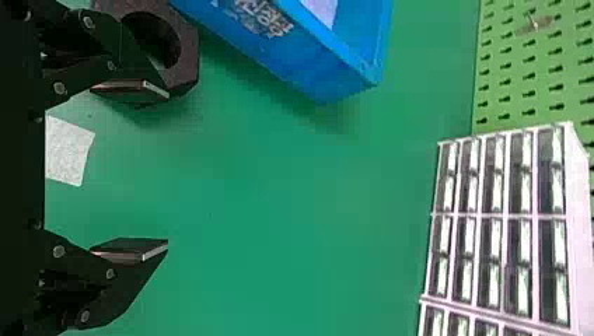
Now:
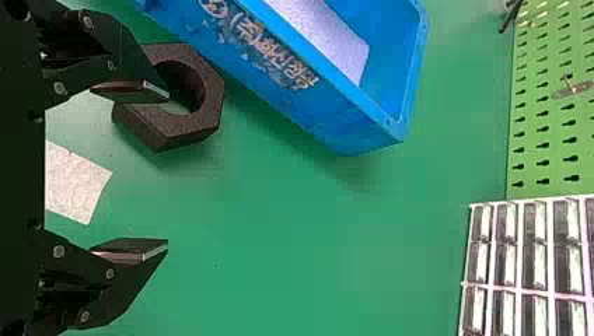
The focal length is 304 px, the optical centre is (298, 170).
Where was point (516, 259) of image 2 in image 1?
[478, 188]
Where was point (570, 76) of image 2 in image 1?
[533, 11]
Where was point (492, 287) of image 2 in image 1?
[457, 214]
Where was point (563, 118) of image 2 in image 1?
[525, 54]
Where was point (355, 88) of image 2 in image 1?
[329, 33]
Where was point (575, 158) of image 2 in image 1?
[532, 93]
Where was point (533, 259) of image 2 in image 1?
[492, 187]
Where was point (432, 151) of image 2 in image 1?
[403, 94]
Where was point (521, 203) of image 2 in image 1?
[484, 138]
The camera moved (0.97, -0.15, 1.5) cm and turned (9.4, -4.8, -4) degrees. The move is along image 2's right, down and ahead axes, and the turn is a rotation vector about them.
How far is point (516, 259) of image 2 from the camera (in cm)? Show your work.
Same point in image 1: (478, 188)
Lens distortion: small
Corrected for the turn = (478, 188) rotated by (-9.4, 4.8, 4) degrees = (516, 256)
Disparity in y = 256 - 259 = -3 px, too small to triangulate
Depth by eye ≈ 50.3 cm
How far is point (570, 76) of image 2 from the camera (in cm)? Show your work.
Same point in image 1: (533, 11)
Lens distortion: small
Corrected for the turn = (533, 11) rotated by (-9.4, 4.8, 4) degrees = (568, 78)
Disparity in x = 568 - 570 = -2 px, too small to triangulate
Depth by eye ≈ 75.5 cm
